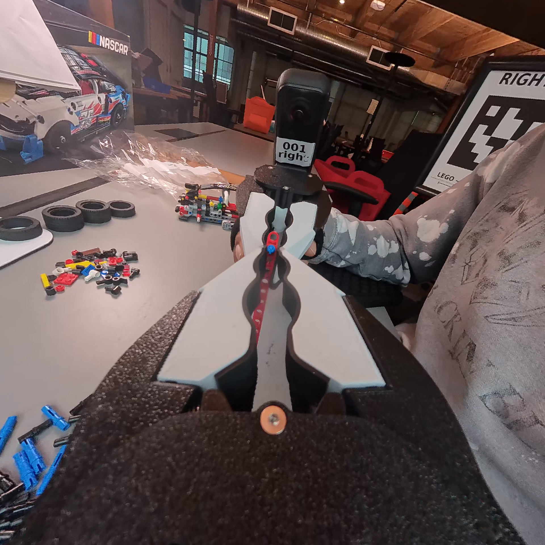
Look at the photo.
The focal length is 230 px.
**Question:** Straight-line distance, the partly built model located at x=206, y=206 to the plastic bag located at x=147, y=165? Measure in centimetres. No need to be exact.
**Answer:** Approximately 19 cm.

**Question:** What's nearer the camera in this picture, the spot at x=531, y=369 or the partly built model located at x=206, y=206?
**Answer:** The nearer one is the spot at x=531, y=369.

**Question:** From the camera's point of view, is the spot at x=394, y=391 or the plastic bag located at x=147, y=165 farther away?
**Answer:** The plastic bag located at x=147, y=165 is the farther one.

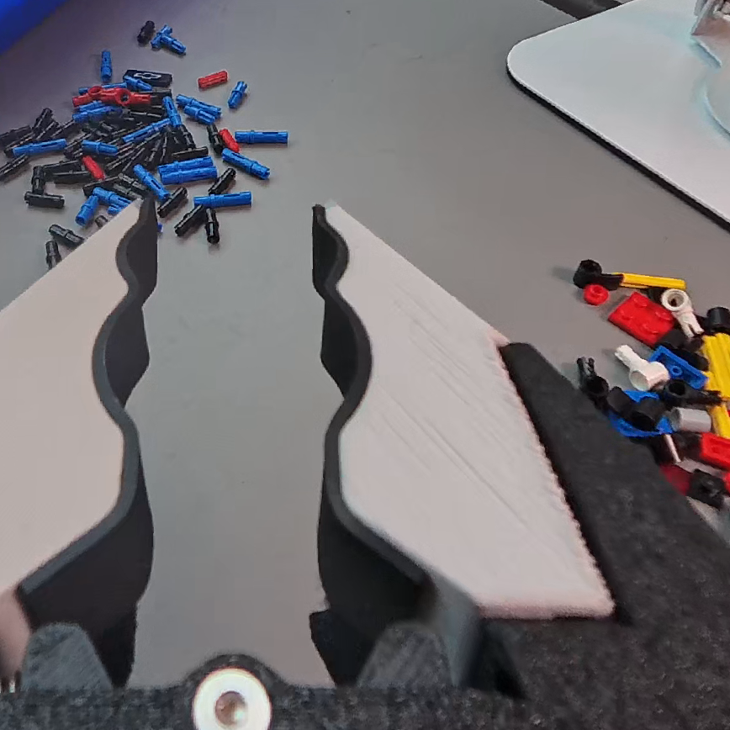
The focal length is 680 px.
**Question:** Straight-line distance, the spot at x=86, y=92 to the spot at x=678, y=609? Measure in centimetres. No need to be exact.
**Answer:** Approximately 32 cm.

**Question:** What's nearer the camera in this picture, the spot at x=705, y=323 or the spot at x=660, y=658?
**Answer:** The nearer one is the spot at x=660, y=658.

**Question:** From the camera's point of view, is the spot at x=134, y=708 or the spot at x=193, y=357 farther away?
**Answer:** The spot at x=193, y=357 is the farther one.

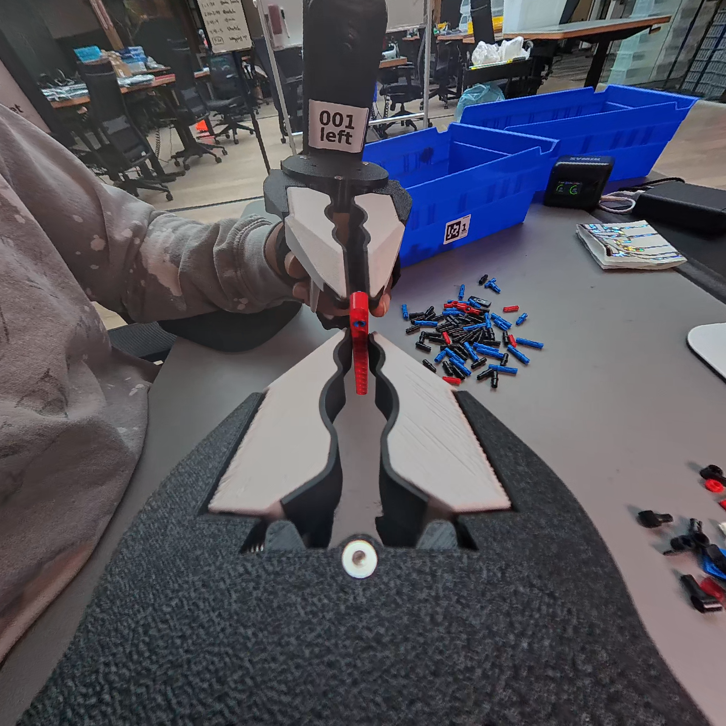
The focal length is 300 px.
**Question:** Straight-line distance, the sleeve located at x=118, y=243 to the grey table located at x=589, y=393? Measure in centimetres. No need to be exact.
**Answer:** Approximately 46 cm.

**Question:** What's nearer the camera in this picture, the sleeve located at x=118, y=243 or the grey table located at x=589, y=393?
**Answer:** The nearer one is the grey table.

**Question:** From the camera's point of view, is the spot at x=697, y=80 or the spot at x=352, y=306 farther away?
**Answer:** The spot at x=697, y=80 is the farther one.

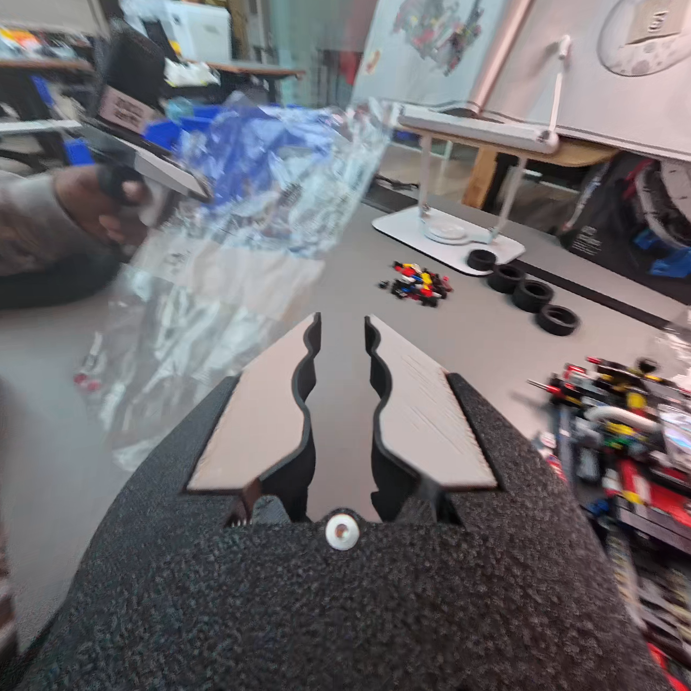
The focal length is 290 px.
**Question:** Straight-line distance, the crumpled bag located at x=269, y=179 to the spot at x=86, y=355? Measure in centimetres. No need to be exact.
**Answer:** Approximately 24 cm.

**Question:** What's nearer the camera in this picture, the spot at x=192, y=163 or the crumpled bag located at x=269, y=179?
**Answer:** The nearer one is the crumpled bag located at x=269, y=179.

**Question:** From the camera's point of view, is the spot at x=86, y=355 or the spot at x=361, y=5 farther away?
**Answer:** The spot at x=361, y=5 is the farther one.

